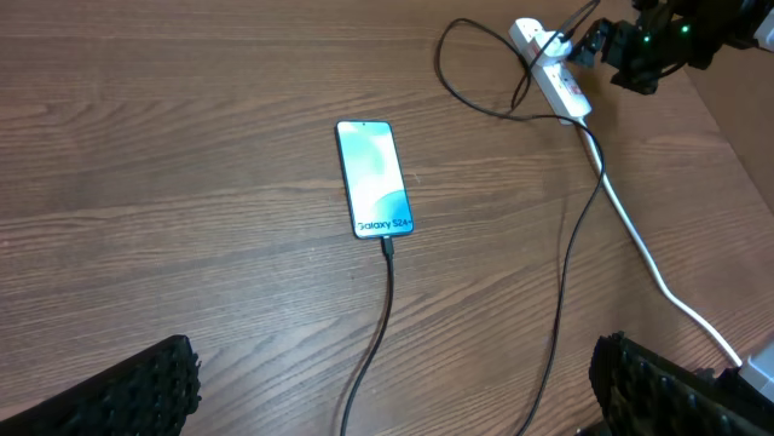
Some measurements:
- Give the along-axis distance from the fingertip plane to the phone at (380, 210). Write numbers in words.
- Thirty-six centimetres.
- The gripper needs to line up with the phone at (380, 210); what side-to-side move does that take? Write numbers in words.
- Left by one centimetre.
